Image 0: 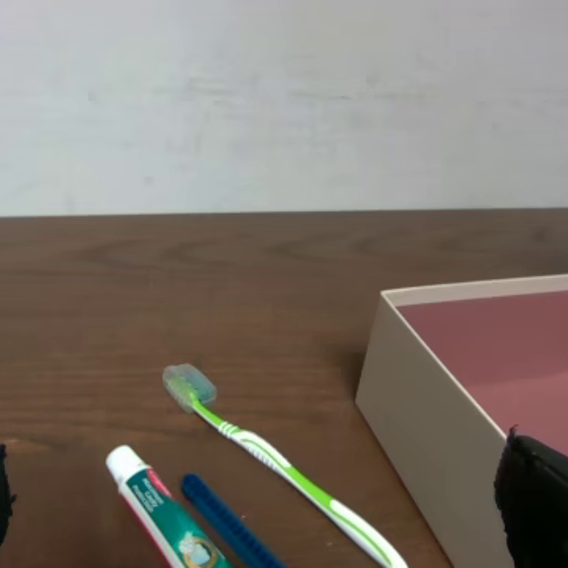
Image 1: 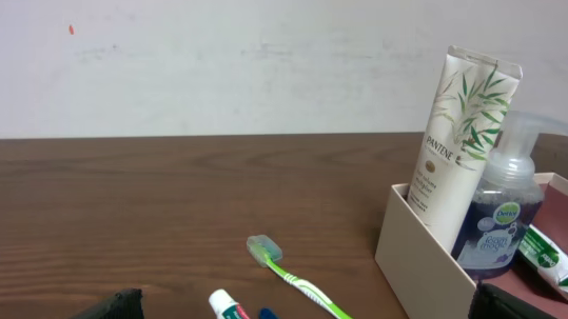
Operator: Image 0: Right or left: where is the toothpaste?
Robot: left
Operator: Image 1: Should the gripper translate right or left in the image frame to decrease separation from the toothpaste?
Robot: right
